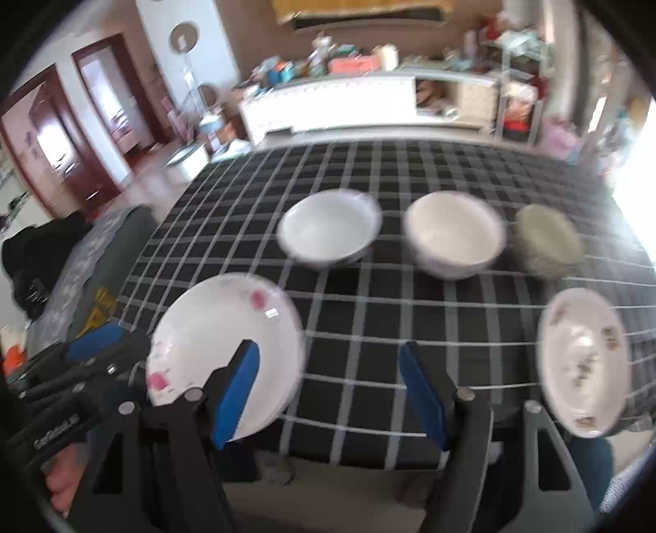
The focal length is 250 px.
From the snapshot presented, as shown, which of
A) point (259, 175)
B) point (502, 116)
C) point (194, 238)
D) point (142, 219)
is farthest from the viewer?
point (502, 116)

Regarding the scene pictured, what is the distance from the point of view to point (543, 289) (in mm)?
227

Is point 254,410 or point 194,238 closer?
point 254,410

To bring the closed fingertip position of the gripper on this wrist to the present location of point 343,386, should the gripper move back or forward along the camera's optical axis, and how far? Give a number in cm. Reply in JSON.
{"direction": "forward", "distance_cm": 8.9}

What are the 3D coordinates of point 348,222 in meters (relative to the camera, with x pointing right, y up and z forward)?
(0.023, 0.068, 0.299)

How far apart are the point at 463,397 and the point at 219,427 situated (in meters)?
0.079

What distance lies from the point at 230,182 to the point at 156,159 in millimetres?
2788

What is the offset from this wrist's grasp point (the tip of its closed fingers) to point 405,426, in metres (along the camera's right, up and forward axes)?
(0.066, -0.094, 0.057)

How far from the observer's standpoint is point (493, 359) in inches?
7.95

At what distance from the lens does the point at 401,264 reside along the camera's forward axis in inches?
11.26

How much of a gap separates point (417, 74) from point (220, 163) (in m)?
1.322

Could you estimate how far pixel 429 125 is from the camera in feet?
4.489

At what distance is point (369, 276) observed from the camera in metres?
0.285

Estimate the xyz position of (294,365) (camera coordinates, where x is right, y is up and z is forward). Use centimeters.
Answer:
(-2.9, -7.3, 20.1)

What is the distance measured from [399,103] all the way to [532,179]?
128.8cm

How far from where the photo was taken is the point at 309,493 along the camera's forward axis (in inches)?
16.76

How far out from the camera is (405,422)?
0.618ft

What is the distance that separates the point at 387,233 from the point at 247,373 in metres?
0.267

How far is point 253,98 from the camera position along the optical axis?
50.12 inches

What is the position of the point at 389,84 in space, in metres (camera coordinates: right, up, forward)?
(0.363, 1.174, 1.153)

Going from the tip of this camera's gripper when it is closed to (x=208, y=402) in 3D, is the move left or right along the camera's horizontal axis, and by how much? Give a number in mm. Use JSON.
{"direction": "left", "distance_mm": 41}

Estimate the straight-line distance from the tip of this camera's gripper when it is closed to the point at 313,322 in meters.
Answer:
0.135

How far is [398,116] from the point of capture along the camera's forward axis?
1329 mm

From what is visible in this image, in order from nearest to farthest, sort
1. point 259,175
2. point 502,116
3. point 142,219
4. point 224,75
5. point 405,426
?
point 405,426
point 259,175
point 142,219
point 502,116
point 224,75

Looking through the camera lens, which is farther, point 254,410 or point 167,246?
point 167,246

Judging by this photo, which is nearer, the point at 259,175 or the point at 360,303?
the point at 360,303

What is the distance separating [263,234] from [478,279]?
0.970 ft
